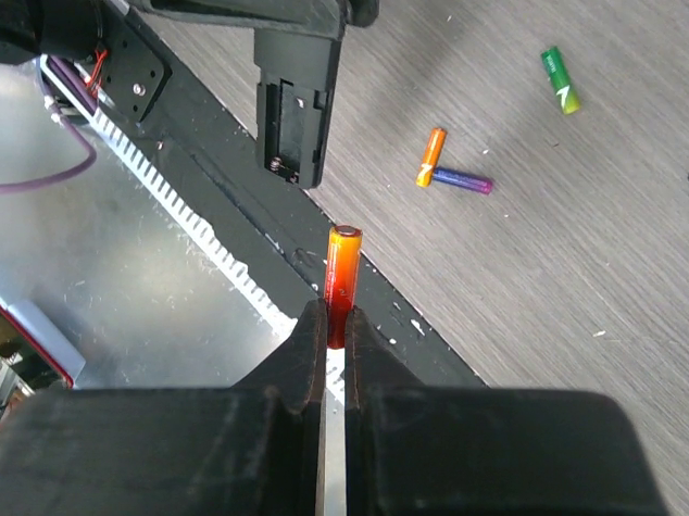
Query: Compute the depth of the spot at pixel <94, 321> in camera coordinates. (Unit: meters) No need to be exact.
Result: 0.53 m, roughly.
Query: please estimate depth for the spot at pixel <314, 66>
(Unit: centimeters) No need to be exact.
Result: Close to 17 cm.
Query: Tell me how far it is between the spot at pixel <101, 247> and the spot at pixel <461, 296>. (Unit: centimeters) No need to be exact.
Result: My estimate is 40 cm.
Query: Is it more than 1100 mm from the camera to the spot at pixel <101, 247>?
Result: No.
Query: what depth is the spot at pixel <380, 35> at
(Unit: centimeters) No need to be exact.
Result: The camera is 31 cm from the spot at pixel <380, 35>.
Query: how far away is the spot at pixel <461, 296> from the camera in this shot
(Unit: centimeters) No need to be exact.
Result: About 34 cm from the camera.
